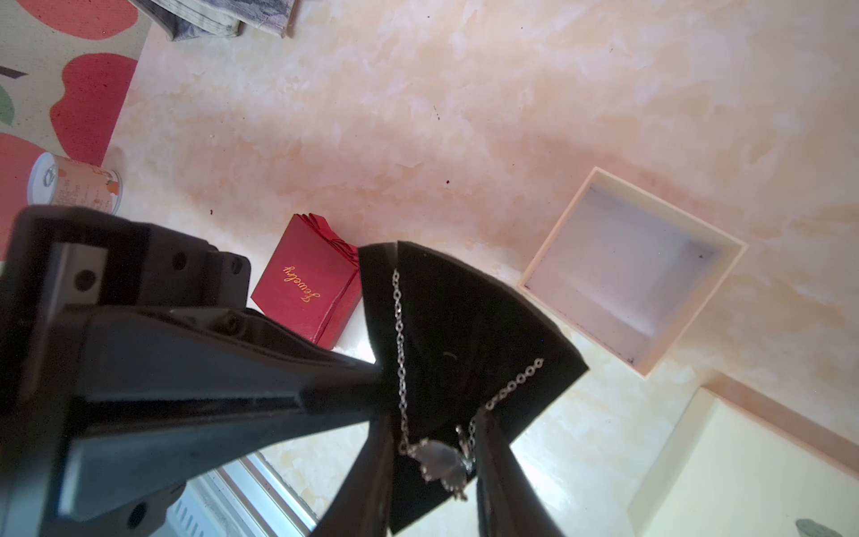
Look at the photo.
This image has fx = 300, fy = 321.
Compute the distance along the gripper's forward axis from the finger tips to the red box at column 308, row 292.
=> 0.146 m
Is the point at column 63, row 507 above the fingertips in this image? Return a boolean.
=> false
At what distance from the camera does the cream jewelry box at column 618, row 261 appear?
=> 0.202 m
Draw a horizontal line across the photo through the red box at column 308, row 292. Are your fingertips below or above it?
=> below
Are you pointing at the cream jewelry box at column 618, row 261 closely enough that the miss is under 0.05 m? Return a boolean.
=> false
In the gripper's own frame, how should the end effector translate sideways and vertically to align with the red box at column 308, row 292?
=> left by 0.103 m and down by 0.045 m
